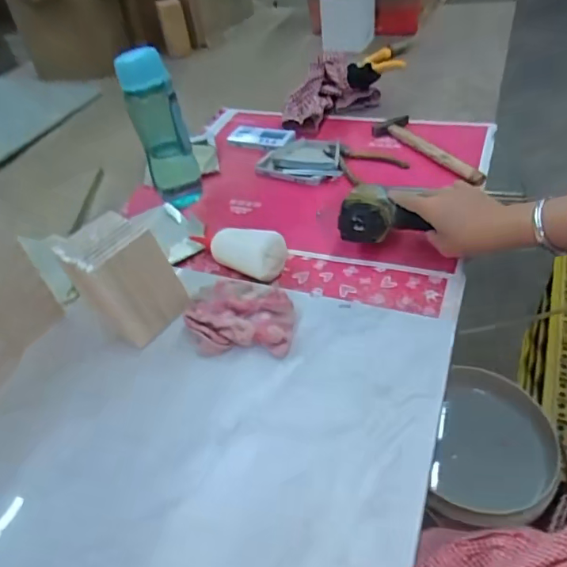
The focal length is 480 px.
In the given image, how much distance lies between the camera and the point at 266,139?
2.915 feet

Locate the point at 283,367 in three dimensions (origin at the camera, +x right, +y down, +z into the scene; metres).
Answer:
(0.000, 0.090, 0.511)

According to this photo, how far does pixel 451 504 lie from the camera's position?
69.3 centimetres

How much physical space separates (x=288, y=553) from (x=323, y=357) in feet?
0.638

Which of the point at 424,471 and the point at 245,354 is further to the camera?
the point at 245,354

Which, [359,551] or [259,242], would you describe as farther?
[259,242]

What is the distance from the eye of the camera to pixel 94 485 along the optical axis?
17.19 inches

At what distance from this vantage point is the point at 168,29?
1340 mm

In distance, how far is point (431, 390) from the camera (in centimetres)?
46.5

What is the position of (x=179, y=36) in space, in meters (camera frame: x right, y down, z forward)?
(-0.295, -0.701, 1.349)

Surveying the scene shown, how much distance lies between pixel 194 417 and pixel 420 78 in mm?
960

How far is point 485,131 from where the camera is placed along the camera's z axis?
852 millimetres

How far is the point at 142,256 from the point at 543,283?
971 millimetres

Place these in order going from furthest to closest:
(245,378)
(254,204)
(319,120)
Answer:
(319,120), (254,204), (245,378)

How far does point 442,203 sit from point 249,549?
41.1 centimetres

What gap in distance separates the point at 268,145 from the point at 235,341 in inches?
18.67

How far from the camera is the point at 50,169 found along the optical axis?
937 mm

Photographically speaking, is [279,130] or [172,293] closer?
[172,293]

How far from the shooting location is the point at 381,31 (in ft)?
4.303

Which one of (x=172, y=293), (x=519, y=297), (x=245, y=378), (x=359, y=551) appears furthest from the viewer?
(x=519, y=297)

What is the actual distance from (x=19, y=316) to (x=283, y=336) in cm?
30.3

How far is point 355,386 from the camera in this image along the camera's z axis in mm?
486

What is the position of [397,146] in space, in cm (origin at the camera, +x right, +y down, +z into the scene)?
(19.9, -23.7, 82.7)
